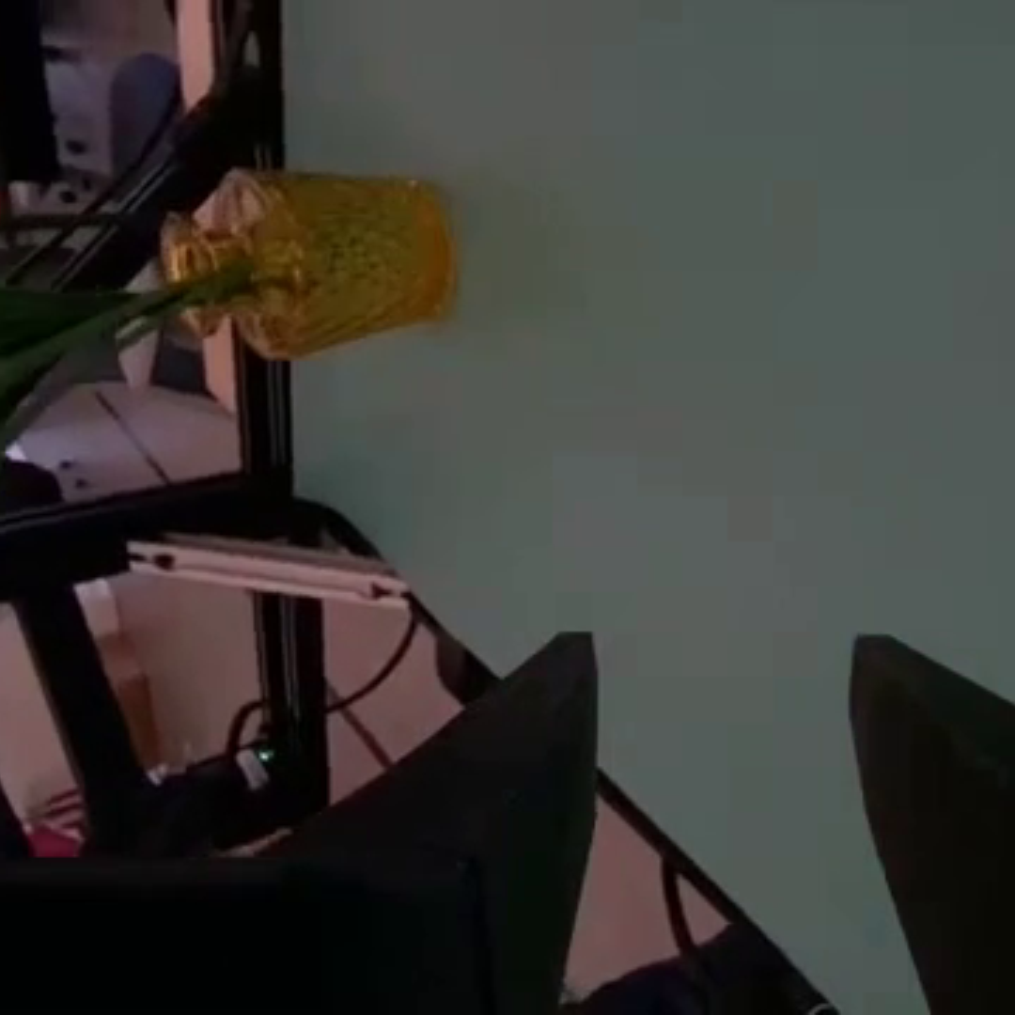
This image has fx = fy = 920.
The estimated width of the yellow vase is 6.9 centimeters.
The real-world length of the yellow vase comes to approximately 10.7 centimeters.
